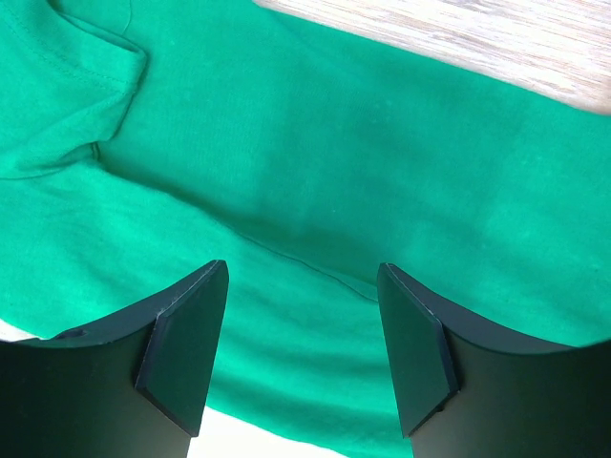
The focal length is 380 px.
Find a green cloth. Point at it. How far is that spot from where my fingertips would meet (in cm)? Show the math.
Where the fingertips would meet: pixel (299, 273), depth ≈ 14.9 cm
Green cloth: pixel (179, 135), depth ≈ 19.7 cm
Ahead = object depth - fingertip depth = 19.7 - 14.9 = 4.8 cm
Right of the fingertips ≈ -6.5 cm
Down from the fingertips ≈ -6.7 cm
Straight-line distance = sqrt(ahead^2 + right^2 + down^2) = sqrt(4.8^2 + (-6.5)^2 + (-6.7)^2) = 10.5 cm
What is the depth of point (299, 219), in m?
0.193
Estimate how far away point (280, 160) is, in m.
0.191
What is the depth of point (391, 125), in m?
0.181
